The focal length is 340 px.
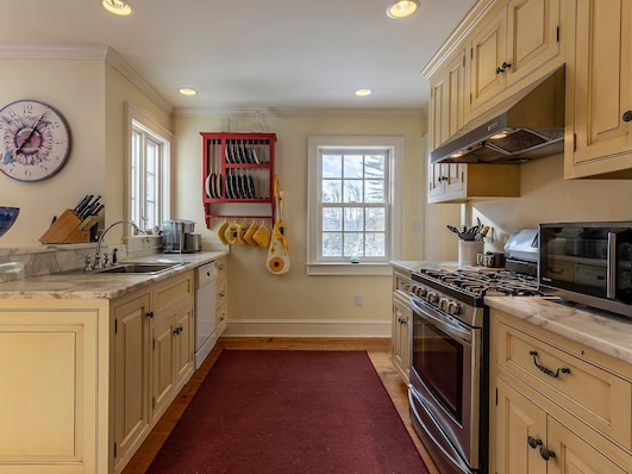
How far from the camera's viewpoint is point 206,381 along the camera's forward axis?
2611mm

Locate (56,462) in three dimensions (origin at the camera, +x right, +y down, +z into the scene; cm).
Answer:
(-110, 95, 140)

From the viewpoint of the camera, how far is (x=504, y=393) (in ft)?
4.45

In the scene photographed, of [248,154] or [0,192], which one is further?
[248,154]

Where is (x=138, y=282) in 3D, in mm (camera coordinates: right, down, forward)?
(-858, 220, 1606)

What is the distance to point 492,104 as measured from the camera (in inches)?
73.8

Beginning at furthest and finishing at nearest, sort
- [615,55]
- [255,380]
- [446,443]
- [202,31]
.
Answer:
[255,380] → [202,31] → [446,443] → [615,55]

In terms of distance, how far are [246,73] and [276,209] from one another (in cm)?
136

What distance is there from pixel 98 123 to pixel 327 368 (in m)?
2.60

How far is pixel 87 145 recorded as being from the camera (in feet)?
7.64

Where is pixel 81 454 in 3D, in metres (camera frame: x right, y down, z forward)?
(-0.99, 0.92, 1.41)

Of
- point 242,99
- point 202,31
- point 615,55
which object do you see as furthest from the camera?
point 242,99

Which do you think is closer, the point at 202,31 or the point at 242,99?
the point at 202,31

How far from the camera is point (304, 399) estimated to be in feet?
7.88

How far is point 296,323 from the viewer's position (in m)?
3.68

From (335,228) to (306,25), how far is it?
6.85 ft

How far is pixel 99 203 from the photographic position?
2.33m

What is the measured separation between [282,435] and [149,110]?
286cm

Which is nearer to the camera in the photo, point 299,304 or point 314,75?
point 314,75

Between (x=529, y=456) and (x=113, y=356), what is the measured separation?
1.62m

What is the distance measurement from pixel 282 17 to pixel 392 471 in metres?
2.54

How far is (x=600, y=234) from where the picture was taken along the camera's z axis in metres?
1.18

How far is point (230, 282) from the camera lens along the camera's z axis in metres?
3.63
